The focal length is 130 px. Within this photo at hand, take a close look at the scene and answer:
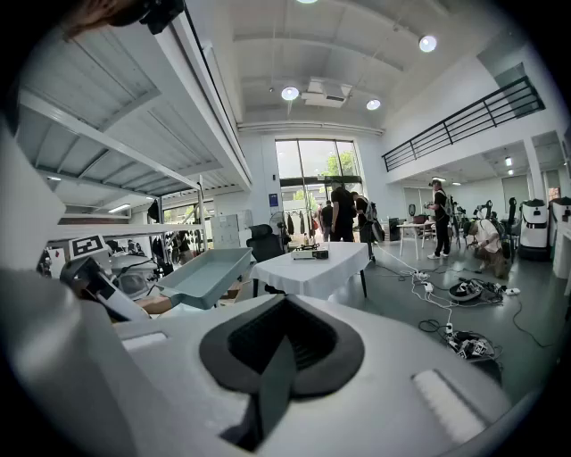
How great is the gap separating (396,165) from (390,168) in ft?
1.117

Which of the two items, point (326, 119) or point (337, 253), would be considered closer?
point (337, 253)

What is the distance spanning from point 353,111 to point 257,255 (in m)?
6.570

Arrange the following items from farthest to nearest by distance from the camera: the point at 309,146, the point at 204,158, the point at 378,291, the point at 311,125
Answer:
1. the point at 309,146
2. the point at 311,125
3. the point at 204,158
4. the point at 378,291

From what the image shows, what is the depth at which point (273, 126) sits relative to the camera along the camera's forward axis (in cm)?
405.7

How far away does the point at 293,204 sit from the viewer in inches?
185.40

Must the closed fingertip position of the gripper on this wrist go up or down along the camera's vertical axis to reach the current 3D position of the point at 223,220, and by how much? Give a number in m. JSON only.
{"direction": "up", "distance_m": 0.311}

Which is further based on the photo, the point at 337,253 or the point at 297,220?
the point at 297,220

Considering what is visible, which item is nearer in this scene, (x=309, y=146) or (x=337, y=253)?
(x=337, y=253)

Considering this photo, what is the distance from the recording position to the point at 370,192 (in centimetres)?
468.8

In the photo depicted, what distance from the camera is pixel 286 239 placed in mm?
4331

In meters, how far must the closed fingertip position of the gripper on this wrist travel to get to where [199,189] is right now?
1.486

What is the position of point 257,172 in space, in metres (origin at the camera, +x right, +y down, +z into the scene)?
(-0.963, -1.943, 4.389)

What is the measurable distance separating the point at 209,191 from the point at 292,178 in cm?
294.1

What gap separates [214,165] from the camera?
2471mm

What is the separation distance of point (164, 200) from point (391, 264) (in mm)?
7053

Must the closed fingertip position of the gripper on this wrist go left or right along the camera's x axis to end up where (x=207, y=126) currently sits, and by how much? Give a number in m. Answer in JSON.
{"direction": "left", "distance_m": 0.878}

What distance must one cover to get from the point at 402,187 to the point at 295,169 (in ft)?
15.960

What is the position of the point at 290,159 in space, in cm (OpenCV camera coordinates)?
(18.3, -259.5, 468.0)

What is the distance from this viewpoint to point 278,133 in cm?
439.3

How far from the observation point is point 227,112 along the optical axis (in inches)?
112.91

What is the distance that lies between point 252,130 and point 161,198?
4.280m

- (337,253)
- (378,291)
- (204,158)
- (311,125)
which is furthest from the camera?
(311,125)

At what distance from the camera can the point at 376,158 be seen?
15.308ft

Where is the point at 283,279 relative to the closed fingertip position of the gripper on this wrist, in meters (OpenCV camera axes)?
(-0.007, 0.265, 0.714)

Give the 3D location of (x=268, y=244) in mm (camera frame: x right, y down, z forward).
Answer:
(-194, 175, 1578)

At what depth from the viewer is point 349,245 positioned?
1436mm
